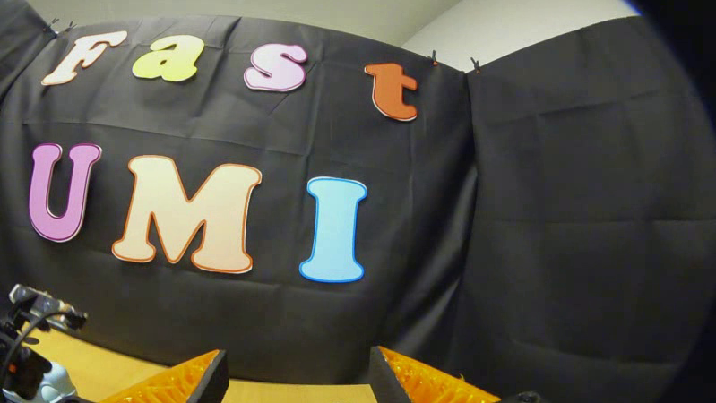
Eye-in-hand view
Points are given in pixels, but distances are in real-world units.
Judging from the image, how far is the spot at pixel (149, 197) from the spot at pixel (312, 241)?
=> about 43.2 cm
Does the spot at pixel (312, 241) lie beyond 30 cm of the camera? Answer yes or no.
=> yes
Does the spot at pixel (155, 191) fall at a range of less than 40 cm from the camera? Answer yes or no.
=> no
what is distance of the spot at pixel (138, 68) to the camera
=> about 60.9 cm
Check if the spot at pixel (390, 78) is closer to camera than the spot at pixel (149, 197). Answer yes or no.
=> no
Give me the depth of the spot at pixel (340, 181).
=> about 76.3 cm
